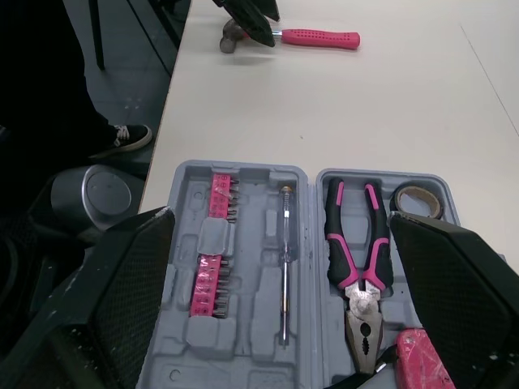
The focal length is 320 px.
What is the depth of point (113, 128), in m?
1.071
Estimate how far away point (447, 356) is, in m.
0.072
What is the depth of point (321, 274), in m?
0.238
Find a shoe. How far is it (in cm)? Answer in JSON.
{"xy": [134, 137], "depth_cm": 109.7}
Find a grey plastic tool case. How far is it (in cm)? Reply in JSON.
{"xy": [235, 352], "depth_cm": 22.1}
